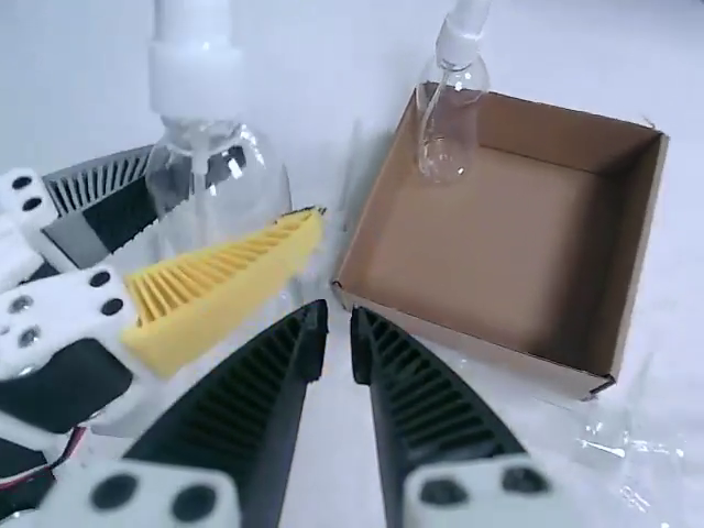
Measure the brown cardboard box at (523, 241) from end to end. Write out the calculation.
True size ≈ 15.8 cm
Edge pixels: (366, 205), (639, 268)
Size in pixels = √((639 - 366)² + (268 - 205)²) = 280 px
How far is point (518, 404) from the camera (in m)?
0.295
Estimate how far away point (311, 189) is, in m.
0.386
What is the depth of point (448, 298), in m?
0.329
